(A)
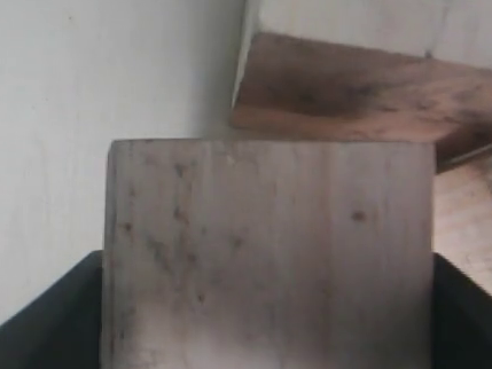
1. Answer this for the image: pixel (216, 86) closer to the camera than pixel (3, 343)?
no
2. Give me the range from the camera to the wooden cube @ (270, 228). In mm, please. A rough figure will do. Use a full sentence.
By my estimate, the wooden cube @ (270, 228) is 95 mm from the camera.
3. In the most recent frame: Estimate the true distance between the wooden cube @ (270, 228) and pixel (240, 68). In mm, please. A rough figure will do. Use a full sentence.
Pixel (240, 68) lies at a distance from the wooden cube @ (270, 228) of about 76 mm.
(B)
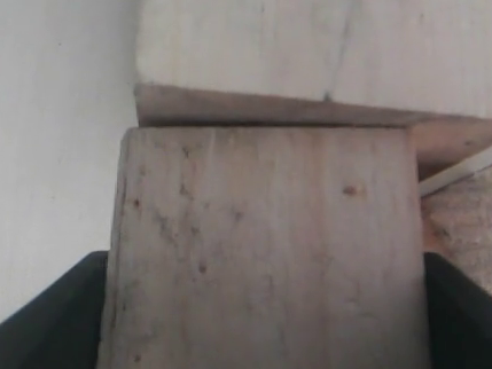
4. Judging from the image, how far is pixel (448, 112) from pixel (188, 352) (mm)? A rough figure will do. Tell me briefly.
Straight-line distance, pixel (448, 112) to pixel (188, 352): 65 mm.
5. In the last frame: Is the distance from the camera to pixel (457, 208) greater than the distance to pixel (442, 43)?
yes
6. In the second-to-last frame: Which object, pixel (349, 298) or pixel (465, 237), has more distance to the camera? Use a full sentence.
Comparing pixel (465, 237) and pixel (349, 298), the more distant object is pixel (465, 237).
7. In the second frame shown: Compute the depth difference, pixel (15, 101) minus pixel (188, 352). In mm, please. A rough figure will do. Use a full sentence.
The depth of pixel (15, 101) exceeds that of pixel (188, 352) by 73 mm.
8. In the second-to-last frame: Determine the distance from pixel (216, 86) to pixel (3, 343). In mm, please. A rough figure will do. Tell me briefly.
Between pixel (216, 86) and pixel (3, 343), the distance is 125 mm.
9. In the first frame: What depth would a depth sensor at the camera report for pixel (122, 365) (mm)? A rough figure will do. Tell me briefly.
The range from the camera to pixel (122, 365) is 97 mm.
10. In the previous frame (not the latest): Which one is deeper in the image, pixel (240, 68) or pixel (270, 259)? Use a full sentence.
Checking pixel (270, 259) against pixel (240, 68), the farther from the camera turns out to be pixel (240, 68).
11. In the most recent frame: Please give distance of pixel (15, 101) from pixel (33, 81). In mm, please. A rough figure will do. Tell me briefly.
The Euclidean distance from pixel (15, 101) to pixel (33, 81) measures 8 mm.
